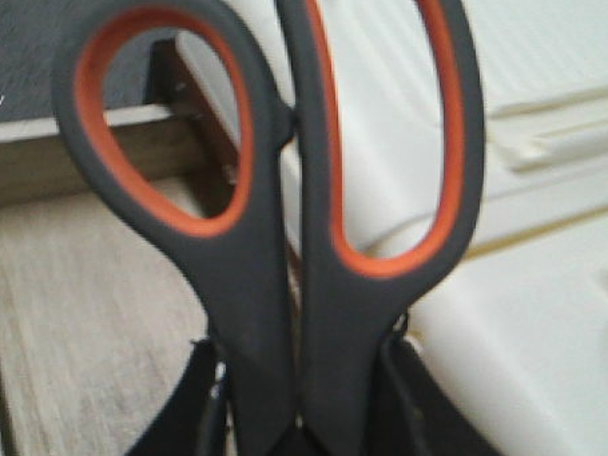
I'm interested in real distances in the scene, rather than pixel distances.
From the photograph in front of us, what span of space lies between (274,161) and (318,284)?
0.020m

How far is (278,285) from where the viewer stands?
3.87 inches

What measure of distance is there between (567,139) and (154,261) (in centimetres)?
19.1

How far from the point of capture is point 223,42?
3.81 inches

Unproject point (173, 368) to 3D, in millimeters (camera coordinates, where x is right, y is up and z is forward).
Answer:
(-58, -62, 289)

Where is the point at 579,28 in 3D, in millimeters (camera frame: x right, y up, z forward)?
(121, 88, 292)

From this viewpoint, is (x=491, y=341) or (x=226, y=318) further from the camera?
(x=491, y=341)

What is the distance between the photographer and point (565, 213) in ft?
0.707

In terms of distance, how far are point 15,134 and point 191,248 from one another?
0.741 ft

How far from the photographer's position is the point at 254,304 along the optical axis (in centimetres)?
9.8

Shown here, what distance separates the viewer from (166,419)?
3.36 inches

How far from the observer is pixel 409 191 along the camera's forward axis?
20.4 centimetres

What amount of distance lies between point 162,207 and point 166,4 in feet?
0.099

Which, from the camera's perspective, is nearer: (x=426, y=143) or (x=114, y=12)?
(x=114, y=12)

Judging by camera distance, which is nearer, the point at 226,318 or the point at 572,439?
the point at 226,318

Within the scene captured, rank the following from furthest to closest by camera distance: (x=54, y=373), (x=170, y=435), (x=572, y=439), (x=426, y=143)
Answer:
(x=54, y=373)
(x=426, y=143)
(x=572, y=439)
(x=170, y=435)

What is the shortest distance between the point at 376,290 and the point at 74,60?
0.057 m

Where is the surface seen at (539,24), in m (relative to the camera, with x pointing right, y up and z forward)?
(0.101, 0.087, 0.283)

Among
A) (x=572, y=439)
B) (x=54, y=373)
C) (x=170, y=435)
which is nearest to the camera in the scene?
(x=170, y=435)

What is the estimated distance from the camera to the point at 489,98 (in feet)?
0.776

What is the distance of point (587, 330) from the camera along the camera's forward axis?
18.6 centimetres

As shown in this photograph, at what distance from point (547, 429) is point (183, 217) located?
119 mm

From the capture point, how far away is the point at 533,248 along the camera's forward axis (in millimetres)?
203
